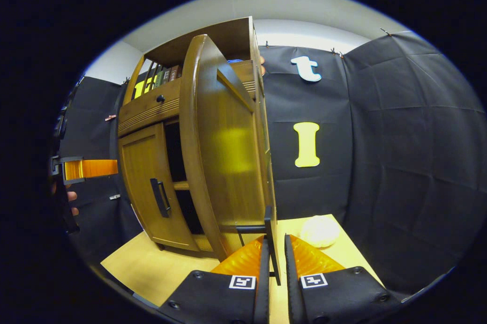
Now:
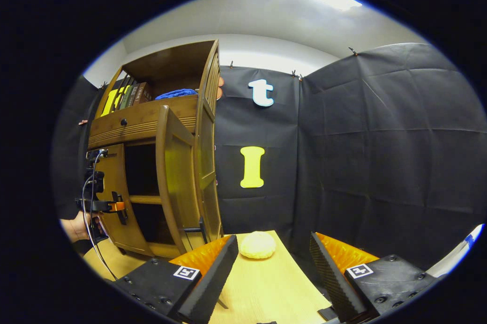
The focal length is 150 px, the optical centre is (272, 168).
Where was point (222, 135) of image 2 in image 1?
[272, 111]
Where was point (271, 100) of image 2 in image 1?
[318, 76]
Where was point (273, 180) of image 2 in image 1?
[329, 158]
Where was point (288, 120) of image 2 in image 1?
[339, 95]
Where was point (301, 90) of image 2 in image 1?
[346, 66]
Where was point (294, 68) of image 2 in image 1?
[332, 46]
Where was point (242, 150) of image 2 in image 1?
[295, 126]
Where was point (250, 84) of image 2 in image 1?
[293, 61]
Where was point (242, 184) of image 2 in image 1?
[297, 163]
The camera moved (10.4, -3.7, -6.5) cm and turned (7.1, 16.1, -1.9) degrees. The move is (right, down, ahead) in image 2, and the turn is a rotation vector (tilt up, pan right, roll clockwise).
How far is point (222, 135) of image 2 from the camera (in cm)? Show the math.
Same point in image 1: (272, 111)
Lens distortion: too large to triangulate
Estimated depth ≈ 96.5 cm
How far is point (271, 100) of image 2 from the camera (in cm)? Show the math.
Same point in image 1: (318, 76)
Lens distortion: too large to triangulate
Estimated depth ≈ 106.5 cm
